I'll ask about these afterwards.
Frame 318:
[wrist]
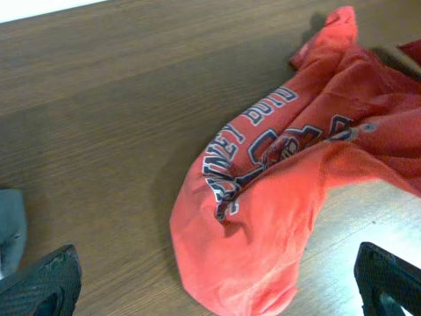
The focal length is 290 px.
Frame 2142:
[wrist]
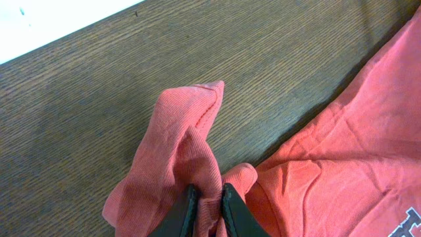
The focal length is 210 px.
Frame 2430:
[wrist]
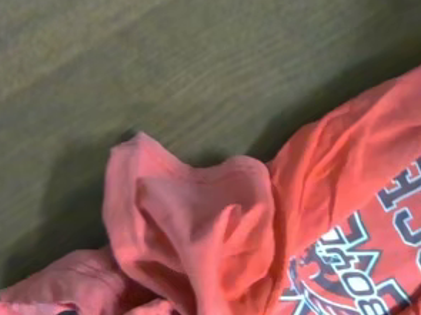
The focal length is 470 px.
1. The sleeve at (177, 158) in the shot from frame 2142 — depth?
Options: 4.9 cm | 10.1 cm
10.1 cm
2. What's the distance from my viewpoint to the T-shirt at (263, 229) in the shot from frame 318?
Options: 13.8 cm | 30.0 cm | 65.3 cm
30.0 cm
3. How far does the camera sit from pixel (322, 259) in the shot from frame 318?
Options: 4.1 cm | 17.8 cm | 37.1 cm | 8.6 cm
37.1 cm
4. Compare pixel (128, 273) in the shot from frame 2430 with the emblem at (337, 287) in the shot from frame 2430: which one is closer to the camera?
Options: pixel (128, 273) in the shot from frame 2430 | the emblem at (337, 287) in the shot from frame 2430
pixel (128, 273) in the shot from frame 2430
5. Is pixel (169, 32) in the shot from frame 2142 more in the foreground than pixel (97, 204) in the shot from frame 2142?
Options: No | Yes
No
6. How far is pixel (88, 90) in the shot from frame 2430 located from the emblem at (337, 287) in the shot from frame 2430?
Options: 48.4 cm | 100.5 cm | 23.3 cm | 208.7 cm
23.3 cm
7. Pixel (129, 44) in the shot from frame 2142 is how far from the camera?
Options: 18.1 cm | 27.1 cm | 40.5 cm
18.1 cm
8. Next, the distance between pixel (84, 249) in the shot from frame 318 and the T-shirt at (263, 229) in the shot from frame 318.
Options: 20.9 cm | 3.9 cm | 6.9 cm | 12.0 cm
20.9 cm
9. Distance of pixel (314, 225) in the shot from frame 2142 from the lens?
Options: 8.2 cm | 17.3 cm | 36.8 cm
17.3 cm
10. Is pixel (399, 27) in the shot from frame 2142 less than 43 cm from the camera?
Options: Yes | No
Yes
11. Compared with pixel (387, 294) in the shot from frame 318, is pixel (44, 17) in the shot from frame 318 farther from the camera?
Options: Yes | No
Yes
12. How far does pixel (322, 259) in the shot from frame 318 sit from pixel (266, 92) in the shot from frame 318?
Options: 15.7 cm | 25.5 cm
25.5 cm
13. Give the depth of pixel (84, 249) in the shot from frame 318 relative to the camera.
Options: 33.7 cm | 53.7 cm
33.7 cm
